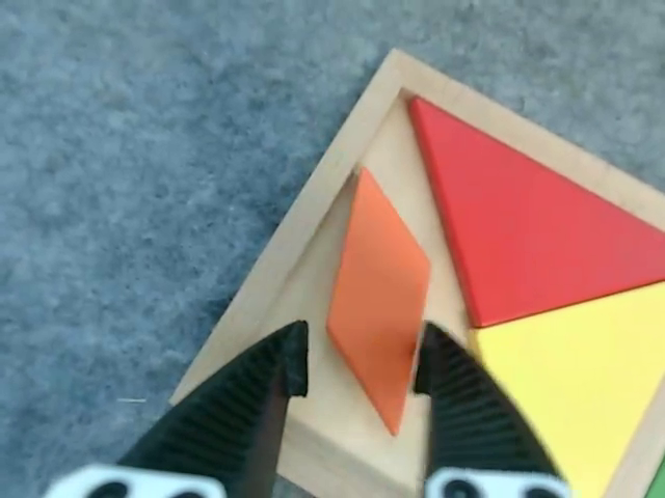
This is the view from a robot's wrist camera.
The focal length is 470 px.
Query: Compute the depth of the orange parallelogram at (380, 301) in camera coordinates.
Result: Estimated at 12.9 centimeters.
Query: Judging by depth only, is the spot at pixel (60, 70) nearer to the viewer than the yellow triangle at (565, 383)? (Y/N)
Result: N
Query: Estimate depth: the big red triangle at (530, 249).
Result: Around 13.1 centimeters.
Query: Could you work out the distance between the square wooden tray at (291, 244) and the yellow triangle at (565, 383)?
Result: ~8.4 centimeters
